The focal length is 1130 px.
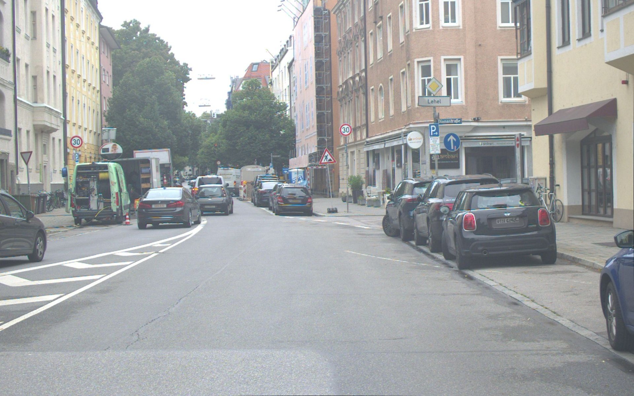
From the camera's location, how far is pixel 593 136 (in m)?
31.9

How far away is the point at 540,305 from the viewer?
14.2 m

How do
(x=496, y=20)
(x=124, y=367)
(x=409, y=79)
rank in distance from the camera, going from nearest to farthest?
(x=124, y=367) → (x=496, y=20) → (x=409, y=79)

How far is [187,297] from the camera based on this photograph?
50.6 ft

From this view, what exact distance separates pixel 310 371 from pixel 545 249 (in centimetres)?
1044

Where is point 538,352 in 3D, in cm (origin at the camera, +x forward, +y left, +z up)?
(1035, -205, -144)

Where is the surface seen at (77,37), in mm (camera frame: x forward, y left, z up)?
(78595, 16477, 10821)

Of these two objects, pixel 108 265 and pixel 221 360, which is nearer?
pixel 221 360

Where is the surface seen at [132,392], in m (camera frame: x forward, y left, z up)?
(8.41, 1.35, -1.46)

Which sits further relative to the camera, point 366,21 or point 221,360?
point 366,21

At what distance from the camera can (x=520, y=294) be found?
51.6 ft

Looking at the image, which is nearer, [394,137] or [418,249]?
[418,249]

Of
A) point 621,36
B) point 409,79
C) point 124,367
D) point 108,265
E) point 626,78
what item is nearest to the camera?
point 124,367

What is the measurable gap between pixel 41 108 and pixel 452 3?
2350 centimetres

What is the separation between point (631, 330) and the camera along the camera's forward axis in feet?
31.6

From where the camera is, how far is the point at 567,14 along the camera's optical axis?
33094 millimetres

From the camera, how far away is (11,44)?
54.1 m

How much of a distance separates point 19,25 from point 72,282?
1581 inches

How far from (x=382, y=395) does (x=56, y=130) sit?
5961cm

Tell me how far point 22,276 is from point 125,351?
955 cm

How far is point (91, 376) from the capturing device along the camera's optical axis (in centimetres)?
916

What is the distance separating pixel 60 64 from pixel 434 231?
4361 centimetres

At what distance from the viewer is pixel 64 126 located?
65473 millimetres
